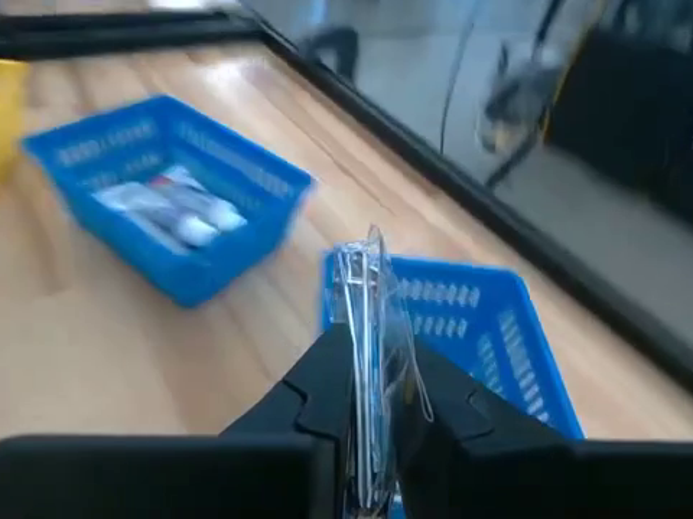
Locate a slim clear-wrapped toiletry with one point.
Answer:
[371,296]

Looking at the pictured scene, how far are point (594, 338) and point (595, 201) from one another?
2.036 meters

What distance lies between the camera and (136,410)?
0.232 meters

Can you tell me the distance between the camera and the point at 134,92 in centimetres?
46.0

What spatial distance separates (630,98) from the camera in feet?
6.536

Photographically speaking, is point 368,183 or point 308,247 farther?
point 368,183

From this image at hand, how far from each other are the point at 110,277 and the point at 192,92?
265 millimetres

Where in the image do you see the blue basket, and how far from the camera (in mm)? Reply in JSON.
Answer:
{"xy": [465, 325], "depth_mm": 284}

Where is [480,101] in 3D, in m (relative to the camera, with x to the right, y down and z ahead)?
(0.723, -0.860, 2.577)

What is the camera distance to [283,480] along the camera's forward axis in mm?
34

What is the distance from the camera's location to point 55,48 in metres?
0.477

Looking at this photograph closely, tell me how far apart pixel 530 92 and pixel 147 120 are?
2687mm

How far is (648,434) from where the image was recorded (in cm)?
27.7

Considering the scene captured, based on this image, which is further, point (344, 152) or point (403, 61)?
point (403, 61)

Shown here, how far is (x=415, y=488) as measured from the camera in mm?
77

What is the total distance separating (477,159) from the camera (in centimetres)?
212.1

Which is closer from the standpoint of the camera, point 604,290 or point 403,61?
point 604,290

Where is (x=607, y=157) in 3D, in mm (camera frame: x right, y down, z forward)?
(1169, -457, 2139)

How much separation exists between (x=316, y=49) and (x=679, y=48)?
195.7 cm
